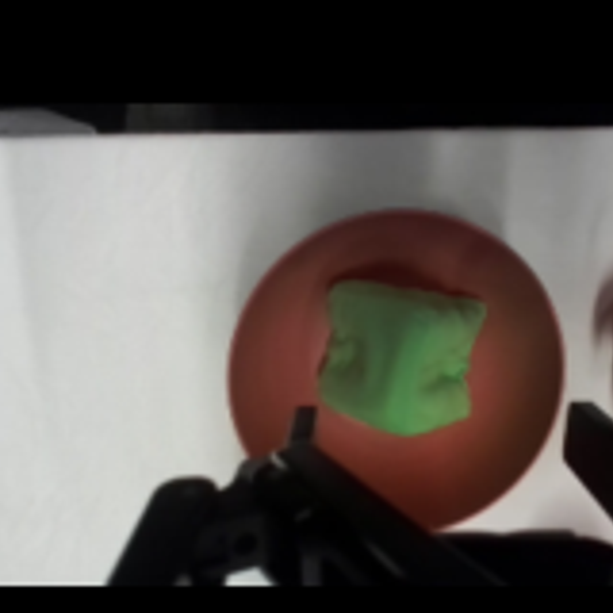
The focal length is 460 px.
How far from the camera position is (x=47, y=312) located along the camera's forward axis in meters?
0.300

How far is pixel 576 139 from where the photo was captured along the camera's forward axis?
27.9cm

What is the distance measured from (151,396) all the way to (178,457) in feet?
0.146

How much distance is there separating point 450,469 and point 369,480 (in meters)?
0.048

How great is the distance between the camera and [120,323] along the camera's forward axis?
0.981ft

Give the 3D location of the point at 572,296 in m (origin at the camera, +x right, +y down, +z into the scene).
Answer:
(0.173, -0.007, 0.289)

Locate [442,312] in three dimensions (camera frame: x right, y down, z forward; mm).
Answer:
(74, 3, 248)

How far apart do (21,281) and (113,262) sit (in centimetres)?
5.6

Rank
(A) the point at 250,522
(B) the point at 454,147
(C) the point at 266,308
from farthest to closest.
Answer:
1. (B) the point at 454,147
2. (C) the point at 266,308
3. (A) the point at 250,522

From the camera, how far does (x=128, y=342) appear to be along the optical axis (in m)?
0.300

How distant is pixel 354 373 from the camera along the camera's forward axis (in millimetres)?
261

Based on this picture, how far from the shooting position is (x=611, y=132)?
27.8 cm

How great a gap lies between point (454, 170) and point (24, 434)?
317 mm

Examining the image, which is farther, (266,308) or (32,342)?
(32,342)

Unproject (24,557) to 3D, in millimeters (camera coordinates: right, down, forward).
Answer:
(-189, 170, 317)

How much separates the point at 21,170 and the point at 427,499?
301 mm

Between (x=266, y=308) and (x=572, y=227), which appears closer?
(x=266, y=308)

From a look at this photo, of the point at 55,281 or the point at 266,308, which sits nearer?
the point at 266,308

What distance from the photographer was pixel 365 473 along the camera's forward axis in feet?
0.887

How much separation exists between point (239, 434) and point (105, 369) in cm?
11.3

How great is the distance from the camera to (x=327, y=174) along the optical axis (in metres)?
0.286

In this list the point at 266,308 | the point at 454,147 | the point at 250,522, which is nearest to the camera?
the point at 250,522

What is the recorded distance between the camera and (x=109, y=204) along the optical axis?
292 mm
